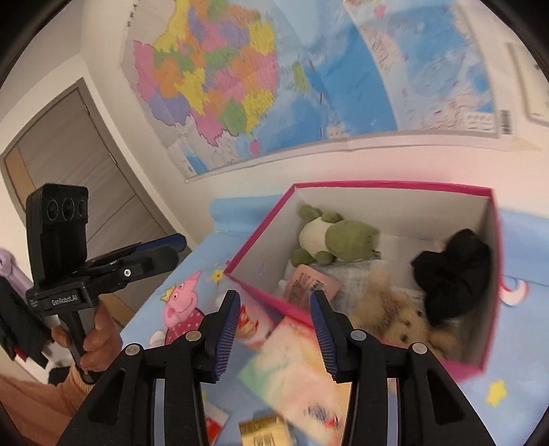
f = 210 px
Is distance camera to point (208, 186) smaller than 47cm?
nope

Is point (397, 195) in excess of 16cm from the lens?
yep

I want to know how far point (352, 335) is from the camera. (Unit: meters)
approx. 0.076m

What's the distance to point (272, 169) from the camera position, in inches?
approx. 16.0in

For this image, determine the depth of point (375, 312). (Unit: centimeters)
approx. 17.4cm

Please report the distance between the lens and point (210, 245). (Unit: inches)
approx. 21.8in

